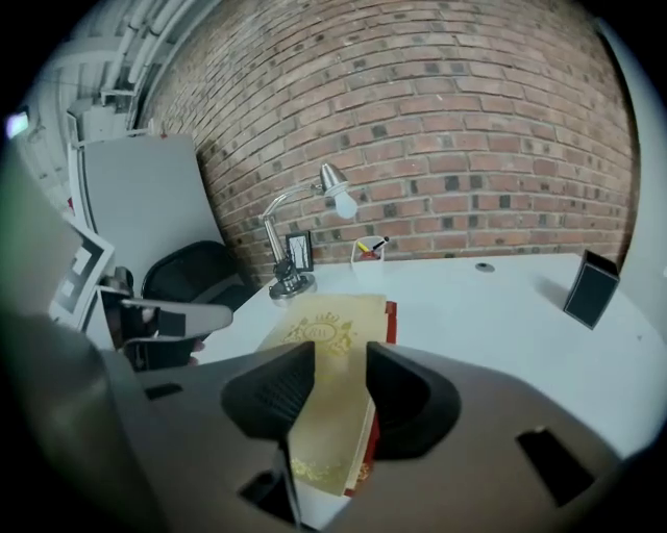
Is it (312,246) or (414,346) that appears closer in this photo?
(414,346)

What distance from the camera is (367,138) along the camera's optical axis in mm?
372

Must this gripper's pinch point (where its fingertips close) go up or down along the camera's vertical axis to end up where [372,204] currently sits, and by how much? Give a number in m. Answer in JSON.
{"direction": "up", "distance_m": 0.244}

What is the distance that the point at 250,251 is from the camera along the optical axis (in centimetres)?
72.8

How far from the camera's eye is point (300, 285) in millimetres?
441

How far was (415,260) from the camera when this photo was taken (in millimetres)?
484

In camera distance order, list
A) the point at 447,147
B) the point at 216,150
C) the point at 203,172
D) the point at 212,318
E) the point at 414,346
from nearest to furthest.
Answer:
the point at 212,318, the point at 414,346, the point at 447,147, the point at 216,150, the point at 203,172

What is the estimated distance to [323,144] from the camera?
0.411 m

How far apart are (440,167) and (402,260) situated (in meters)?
0.307

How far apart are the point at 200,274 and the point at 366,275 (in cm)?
62.5

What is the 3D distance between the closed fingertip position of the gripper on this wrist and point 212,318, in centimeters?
10.0

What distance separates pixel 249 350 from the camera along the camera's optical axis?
11.65 inches

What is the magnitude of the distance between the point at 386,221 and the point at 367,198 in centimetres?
9.2

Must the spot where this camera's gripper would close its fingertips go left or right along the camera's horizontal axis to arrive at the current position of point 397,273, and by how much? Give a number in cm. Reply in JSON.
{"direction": "right", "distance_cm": 17.5}

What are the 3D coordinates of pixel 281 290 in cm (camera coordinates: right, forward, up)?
(-16.8, 44.1, -7.3)

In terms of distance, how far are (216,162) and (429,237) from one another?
0.945 meters

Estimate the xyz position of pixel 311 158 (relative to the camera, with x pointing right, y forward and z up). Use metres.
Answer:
(-0.092, 0.444, 0.345)

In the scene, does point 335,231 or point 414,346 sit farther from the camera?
point 335,231

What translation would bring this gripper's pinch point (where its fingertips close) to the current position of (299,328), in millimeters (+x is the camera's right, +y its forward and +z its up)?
(-29, 26, -2)

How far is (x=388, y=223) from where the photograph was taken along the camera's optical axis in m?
0.475

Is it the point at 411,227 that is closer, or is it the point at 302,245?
the point at 411,227

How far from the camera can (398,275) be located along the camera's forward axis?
0.432m

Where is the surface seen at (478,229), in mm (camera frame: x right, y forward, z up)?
(429, 386, 113)

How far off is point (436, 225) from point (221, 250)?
821mm

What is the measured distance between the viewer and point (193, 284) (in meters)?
0.474

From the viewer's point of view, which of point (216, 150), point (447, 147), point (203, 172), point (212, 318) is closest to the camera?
point (212, 318)

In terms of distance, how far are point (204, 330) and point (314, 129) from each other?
56.0 centimetres
